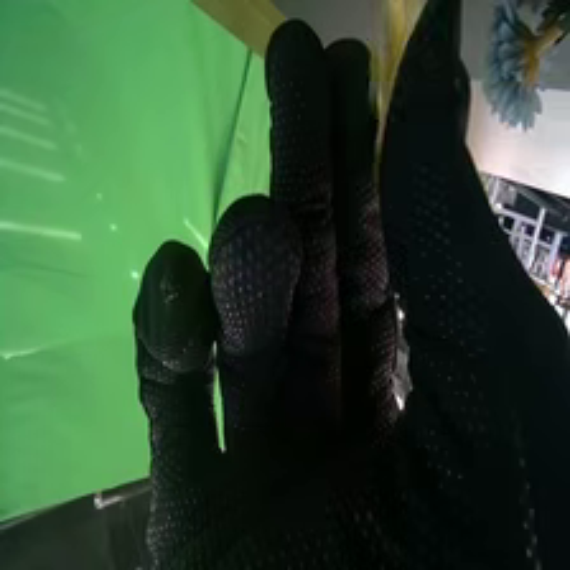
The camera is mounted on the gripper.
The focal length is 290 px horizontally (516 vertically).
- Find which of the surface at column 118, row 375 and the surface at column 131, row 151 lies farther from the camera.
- The surface at column 118, row 375
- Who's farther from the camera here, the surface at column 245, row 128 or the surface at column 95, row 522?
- The surface at column 95, row 522
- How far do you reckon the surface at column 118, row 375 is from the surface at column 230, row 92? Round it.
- 77 cm
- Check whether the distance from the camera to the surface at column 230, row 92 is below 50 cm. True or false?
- False
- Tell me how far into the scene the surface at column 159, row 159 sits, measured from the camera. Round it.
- 102 cm
